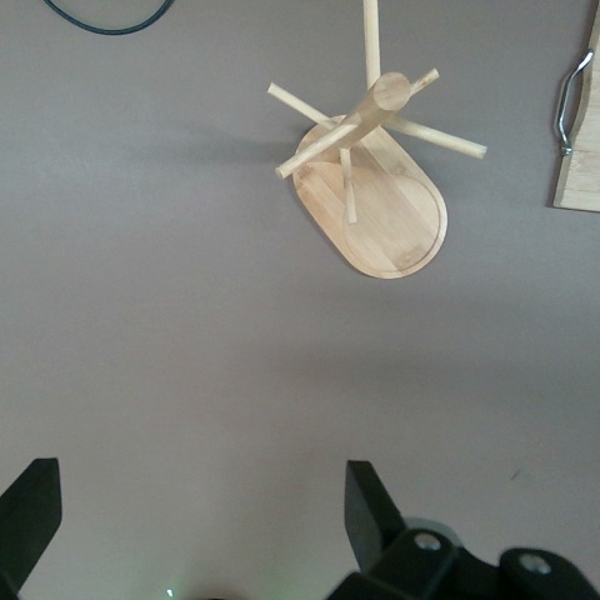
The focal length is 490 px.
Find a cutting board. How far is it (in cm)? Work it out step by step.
Pixel: (599, 124)
Endpoints: (590, 38), (590, 210)
Apparent size = 210 - 38 = 172 px
Physical size ≈ 19.7 cm
Depth = focal length · physical size / apparent size = 490 · 19.7 / 172 = 56.1 cm
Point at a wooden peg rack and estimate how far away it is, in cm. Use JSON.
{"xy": [373, 189], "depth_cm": 59.2}
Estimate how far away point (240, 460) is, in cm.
67.0
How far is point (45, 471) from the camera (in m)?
0.140
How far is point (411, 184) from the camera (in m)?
0.589
